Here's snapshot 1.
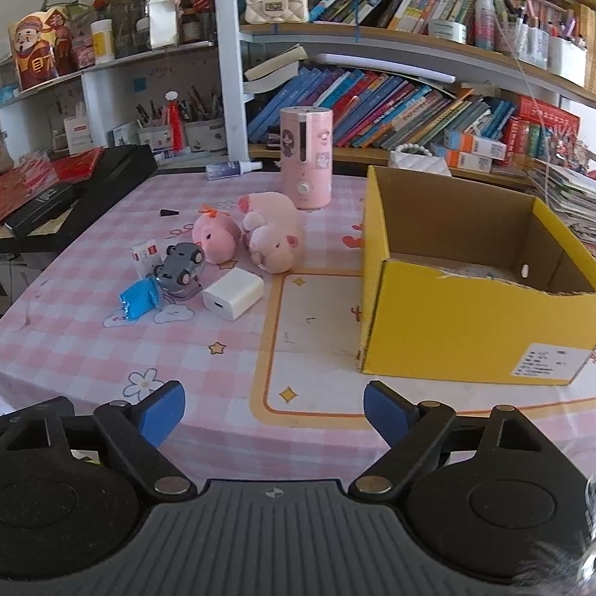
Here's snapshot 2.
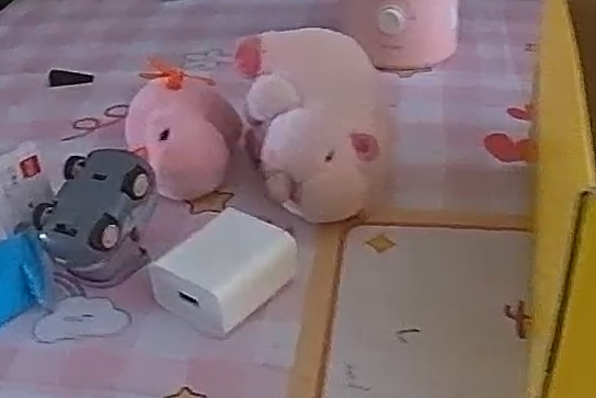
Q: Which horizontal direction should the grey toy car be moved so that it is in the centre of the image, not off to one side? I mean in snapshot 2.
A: Right
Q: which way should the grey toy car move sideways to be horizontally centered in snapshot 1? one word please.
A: Right
